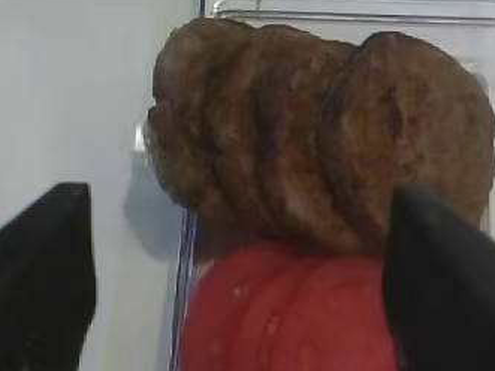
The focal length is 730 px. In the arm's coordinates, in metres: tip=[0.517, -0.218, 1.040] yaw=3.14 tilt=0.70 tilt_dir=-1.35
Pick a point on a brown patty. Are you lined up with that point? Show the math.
Brown patty: pixel (406, 114)
Going straight down, the gripper lands at: (318, 282)
Offset right in the picture: about 0.037 m
Offset up in the picture: about 0.067 m
Picture right, in the arm's axes = (cos(yaw), sin(yaw)) = (cos(3.14), sin(3.14)) = (-1.000, 0.002)
Picture up, in the arm's axes = (-sin(yaw), cos(yaw)) = (-0.002, -1.000)
Move = offset right * picture right + offset up * picture up = 0.037 * (-1.000, 0.002) + 0.067 * (-0.002, -1.000) = (-0.037, -0.067) m
Goal = tip + move = (0.517, -0.218) + (-0.037, -0.067) = (0.480, -0.285) m
Distance to move = sqrt((-0.037)^2 + (-0.067)^2) = 0.077 m
Lined up (within 0.02 m)? 0.077 >= 0.02, so no
